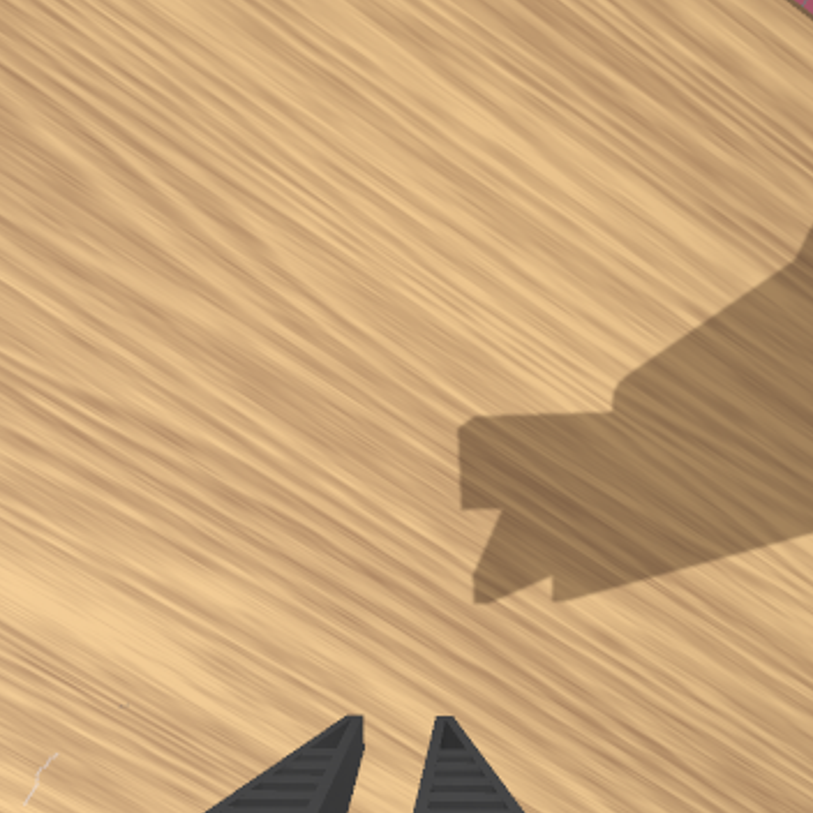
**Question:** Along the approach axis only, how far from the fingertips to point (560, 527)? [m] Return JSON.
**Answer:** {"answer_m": 0.033}

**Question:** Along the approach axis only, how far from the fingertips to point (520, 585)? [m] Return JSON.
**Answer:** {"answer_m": 0.033}

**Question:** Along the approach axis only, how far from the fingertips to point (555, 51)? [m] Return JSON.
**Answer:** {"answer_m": 0.030}

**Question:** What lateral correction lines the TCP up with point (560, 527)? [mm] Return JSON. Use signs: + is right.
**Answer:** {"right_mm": 32}

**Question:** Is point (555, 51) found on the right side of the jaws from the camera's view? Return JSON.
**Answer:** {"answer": true}

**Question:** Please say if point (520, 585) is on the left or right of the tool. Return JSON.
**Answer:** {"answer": "right"}

